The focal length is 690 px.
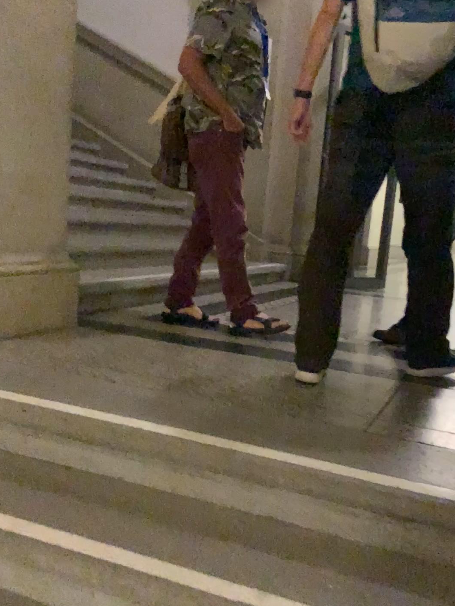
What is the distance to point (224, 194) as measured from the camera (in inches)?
122

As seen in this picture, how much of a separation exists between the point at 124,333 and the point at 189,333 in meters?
0.29

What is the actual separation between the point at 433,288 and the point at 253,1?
4.92 feet

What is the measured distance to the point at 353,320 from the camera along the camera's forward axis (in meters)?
3.24

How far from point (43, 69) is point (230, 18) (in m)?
0.85

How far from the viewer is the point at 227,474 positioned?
62.5 inches

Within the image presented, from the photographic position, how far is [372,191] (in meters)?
2.35

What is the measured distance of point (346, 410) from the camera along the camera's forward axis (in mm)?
1958

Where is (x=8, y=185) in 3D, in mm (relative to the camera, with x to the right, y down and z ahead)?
(-801, -431, 2531)

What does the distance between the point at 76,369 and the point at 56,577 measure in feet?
2.71

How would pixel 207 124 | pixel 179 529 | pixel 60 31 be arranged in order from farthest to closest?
1. pixel 207 124
2. pixel 60 31
3. pixel 179 529

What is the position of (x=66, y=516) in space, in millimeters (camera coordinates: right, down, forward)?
(-347, 461, 1487)

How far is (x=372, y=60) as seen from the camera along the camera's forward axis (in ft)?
7.01

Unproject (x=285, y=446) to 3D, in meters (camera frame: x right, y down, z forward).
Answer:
(0.14, 0.33, 1.60)

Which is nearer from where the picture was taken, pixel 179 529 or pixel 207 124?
pixel 179 529

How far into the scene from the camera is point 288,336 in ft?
9.74

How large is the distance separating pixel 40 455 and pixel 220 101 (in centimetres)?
181

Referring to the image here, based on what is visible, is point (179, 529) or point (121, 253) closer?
point (179, 529)

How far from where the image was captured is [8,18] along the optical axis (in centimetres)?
242

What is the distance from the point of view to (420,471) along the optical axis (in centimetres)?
151

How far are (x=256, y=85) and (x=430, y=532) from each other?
7.20 feet

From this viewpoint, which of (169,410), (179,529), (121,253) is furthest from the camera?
(121,253)
